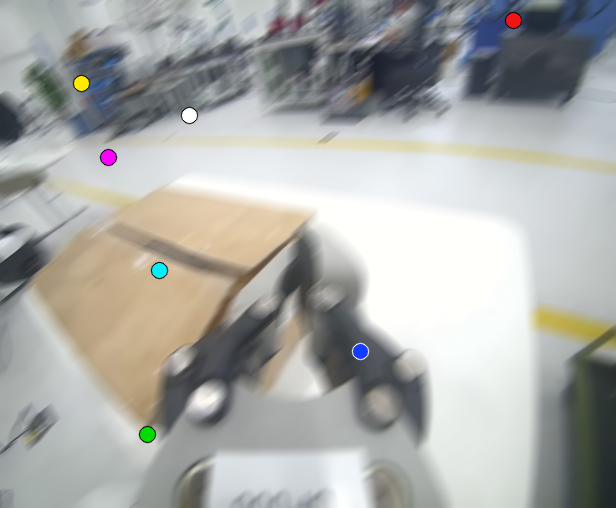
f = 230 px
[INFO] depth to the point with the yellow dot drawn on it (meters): 4.3
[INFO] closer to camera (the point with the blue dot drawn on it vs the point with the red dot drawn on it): point with the blue dot drawn on it
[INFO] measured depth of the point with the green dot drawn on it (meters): 0.3
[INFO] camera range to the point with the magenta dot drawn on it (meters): 3.4
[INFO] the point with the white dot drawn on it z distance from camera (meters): 4.4
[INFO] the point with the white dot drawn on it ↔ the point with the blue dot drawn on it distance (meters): 5.5
